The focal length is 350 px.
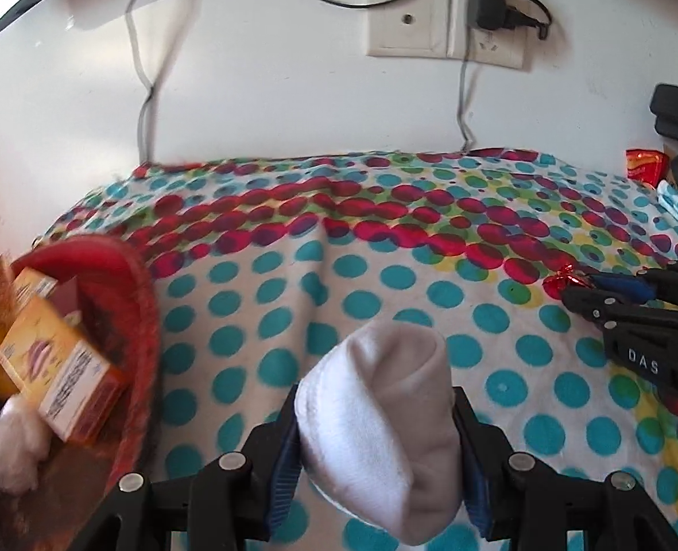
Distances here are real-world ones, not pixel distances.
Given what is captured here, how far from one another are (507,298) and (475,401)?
0.272ft

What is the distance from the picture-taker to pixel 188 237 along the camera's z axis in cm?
29.2

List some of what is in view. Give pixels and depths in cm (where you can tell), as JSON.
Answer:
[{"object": "dotted cloth", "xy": [325, 281], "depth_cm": 23.8}, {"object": "red basket", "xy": [144, 317], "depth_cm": 17.4}, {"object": "orange box", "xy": [61, 373]}, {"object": "rolled white sock", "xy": [382, 420], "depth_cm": 7.3}]

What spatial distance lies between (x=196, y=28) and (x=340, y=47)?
0.162 meters

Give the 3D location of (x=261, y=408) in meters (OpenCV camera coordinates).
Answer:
(-0.038, 0.063, 0.158)

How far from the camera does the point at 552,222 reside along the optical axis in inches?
10.86

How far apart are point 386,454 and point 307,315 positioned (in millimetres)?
140

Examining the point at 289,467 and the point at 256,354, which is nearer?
the point at 289,467

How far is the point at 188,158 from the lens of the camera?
0.402 m

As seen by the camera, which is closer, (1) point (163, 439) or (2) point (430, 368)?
(2) point (430, 368)

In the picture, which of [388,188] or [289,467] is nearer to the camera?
[289,467]

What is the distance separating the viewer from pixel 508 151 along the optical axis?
37.1 centimetres

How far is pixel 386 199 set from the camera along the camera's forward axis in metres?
0.310

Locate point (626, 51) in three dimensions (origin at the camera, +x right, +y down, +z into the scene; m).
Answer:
(0.328, -0.281, 0.249)

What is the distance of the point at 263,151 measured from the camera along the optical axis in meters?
0.396

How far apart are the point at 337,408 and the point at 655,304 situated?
0.235 metres

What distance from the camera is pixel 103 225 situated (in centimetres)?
33.1

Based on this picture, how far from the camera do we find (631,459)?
4.70 inches
